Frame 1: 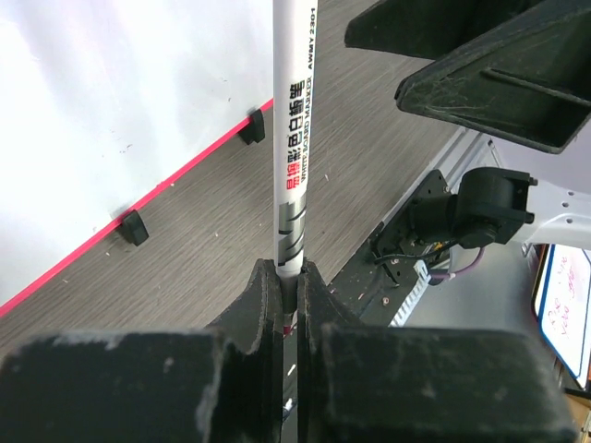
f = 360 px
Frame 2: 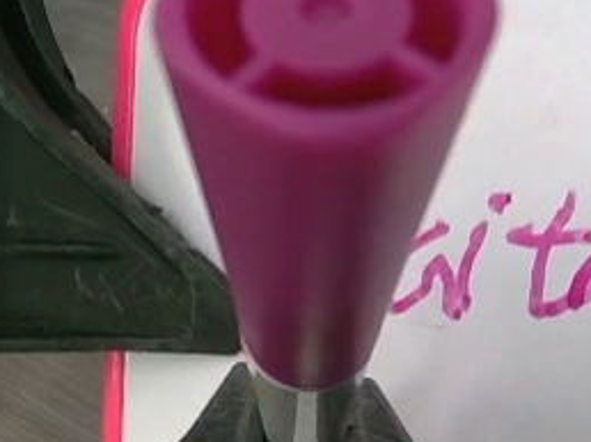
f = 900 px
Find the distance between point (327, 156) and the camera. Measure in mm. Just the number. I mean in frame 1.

439

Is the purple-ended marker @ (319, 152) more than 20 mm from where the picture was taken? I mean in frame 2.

yes

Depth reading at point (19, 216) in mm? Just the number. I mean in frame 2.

211

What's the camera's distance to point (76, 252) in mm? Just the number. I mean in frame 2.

210

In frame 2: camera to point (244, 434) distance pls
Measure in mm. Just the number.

109

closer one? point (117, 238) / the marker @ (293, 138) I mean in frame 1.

marker @ (293, 138)

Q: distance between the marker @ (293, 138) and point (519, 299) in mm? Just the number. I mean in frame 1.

760

